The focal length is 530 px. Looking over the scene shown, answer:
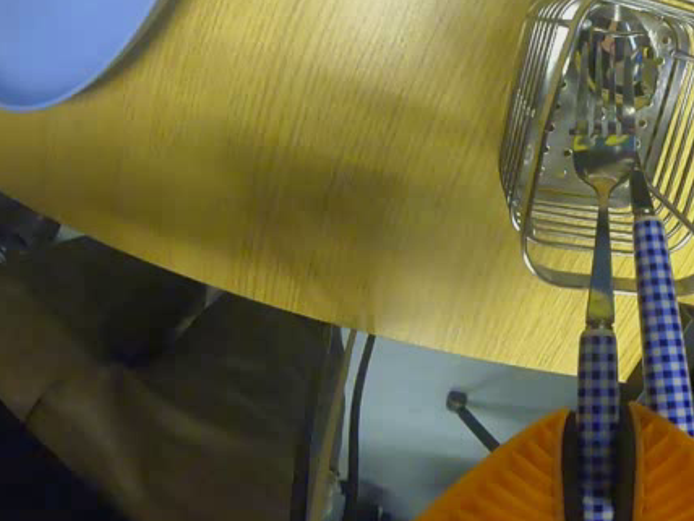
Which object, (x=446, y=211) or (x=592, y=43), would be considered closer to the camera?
(x=592, y=43)

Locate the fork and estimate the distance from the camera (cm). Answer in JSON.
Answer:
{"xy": [600, 364], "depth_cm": 13.0}

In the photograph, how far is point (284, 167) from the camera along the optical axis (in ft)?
0.842

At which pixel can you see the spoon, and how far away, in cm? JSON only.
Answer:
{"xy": [662, 323], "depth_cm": 12.6}

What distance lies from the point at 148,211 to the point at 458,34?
0.637 feet

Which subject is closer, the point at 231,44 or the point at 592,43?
the point at 592,43

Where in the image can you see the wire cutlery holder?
(672, 137)

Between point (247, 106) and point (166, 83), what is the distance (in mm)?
50

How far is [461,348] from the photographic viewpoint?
293 millimetres

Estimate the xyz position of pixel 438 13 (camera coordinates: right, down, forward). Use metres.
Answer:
(0.031, -0.121, 0.207)

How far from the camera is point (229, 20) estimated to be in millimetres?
226

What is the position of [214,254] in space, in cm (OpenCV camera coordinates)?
(-7.5, -0.2, 29.0)

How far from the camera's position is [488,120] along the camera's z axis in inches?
8.92

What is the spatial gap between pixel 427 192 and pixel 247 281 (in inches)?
4.60

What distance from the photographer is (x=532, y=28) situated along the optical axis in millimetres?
192

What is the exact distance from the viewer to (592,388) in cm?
12.8

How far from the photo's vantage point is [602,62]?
19.1 centimetres

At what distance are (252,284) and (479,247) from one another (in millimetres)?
128

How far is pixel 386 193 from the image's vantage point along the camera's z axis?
0.831 feet

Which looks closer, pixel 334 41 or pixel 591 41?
pixel 591 41
